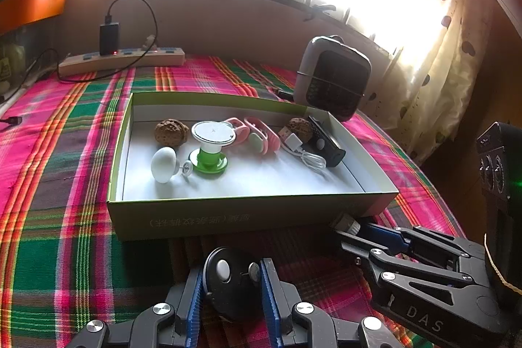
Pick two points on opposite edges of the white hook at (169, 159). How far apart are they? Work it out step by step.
Real size: about 2.1 cm
Endpoints: (165, 146), (174, 175)
Apparent size = sqrt((174 - 165)^2 + (175 - 146)^2) = 30 px
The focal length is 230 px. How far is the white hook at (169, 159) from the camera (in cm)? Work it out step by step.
Distance = focal length * real size / apparent size = 230 * 2.1 / 30 = 16.1 cm
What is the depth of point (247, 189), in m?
0.179
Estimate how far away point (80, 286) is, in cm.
10.4
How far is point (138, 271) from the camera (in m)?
0.120
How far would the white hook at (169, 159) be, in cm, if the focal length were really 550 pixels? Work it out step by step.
Distance = focal length * real size / apparent size = 550 * 2.1 / 30 = 38.5 cm
